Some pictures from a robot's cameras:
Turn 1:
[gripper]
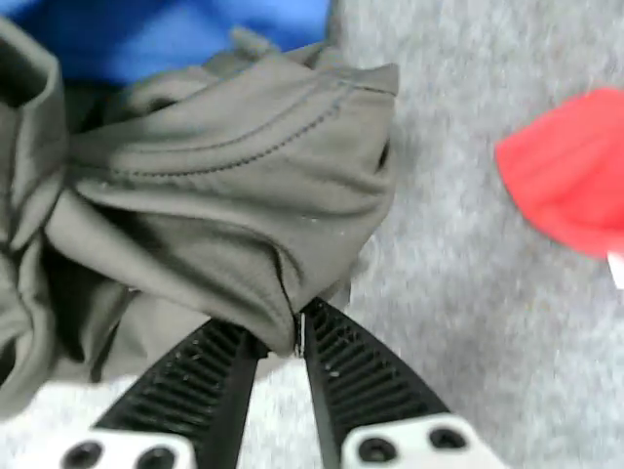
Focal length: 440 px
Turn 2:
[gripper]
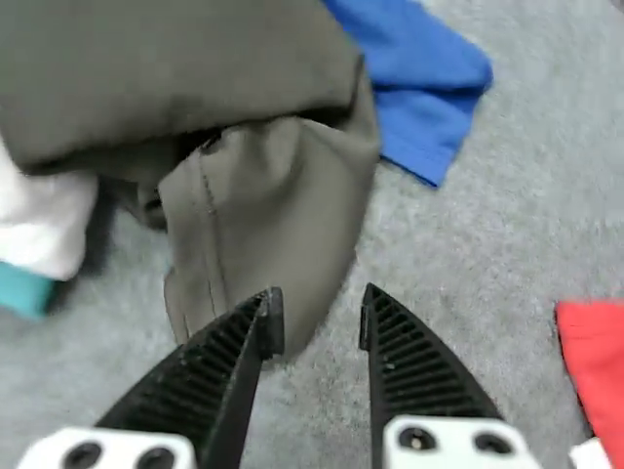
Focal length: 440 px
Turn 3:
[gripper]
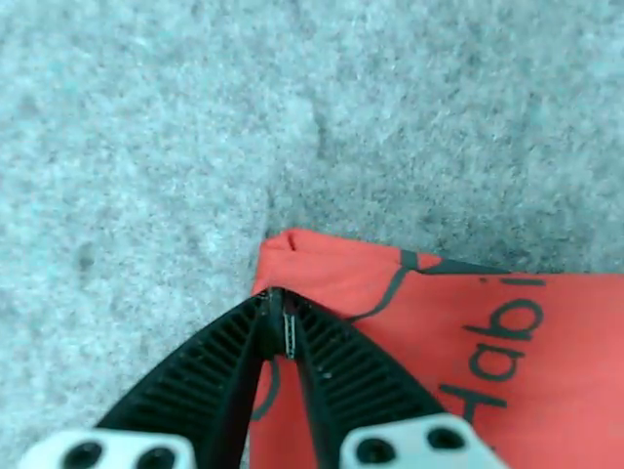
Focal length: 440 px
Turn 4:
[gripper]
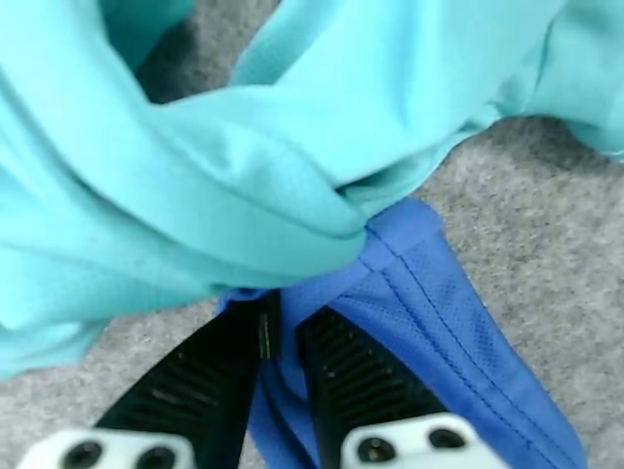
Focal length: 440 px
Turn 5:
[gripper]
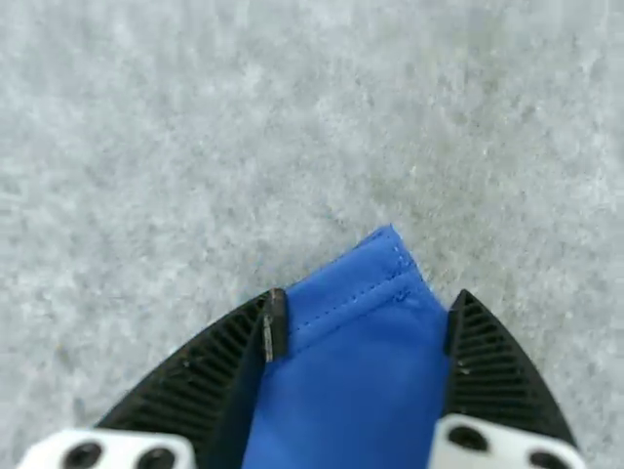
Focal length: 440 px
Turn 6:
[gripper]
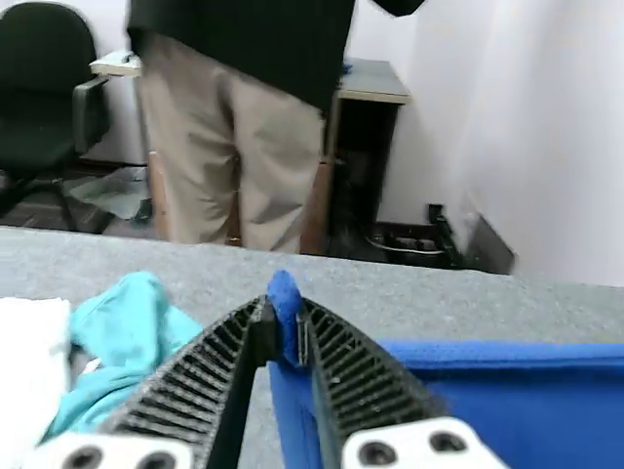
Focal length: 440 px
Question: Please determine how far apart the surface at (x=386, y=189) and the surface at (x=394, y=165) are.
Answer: Approx. 11.4 centimetres.

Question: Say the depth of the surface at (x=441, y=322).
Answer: Approx. 55.7 centimetres.

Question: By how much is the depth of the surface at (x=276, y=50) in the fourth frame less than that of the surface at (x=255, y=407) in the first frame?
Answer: 14.0 centimetres.

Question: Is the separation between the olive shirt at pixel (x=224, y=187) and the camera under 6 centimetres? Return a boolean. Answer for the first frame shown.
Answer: False

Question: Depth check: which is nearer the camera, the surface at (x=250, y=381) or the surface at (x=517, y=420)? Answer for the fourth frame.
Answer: The surface at (x=250, y=381).

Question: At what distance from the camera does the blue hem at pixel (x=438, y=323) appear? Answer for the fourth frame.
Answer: Approx. 12.1 centimetres.

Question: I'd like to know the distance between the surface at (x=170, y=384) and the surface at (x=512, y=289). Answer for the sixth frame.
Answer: Approx. 60.7 centimetres.

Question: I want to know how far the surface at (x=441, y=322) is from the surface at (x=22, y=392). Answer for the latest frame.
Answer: Approx. 45.5 centimetres.

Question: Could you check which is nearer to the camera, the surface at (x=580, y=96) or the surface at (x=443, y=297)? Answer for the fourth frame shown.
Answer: The surface at (x=580, y=96).

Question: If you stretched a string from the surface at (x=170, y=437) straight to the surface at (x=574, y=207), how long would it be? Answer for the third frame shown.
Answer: Approx. 11.7 centimetres.

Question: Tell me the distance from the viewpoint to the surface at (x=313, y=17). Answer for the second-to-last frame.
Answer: Approx. 11.8 centimetres.

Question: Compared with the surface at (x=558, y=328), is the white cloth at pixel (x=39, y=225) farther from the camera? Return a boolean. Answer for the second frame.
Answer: False

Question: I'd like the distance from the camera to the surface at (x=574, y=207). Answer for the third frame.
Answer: Approx. 12.3 centimetres.

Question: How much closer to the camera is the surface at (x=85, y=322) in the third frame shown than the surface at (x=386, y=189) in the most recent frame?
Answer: 175.7 centimetres.

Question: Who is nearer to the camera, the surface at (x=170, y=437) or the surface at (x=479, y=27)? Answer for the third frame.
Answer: The surface at (x=170, y=437).

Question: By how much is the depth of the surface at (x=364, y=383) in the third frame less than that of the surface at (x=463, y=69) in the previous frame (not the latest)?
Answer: 3.1 centimetres.

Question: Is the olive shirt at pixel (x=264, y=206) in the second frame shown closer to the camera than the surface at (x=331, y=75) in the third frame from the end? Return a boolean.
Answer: False

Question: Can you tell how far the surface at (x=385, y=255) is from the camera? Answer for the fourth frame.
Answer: Approx. 11.2 centimetres.

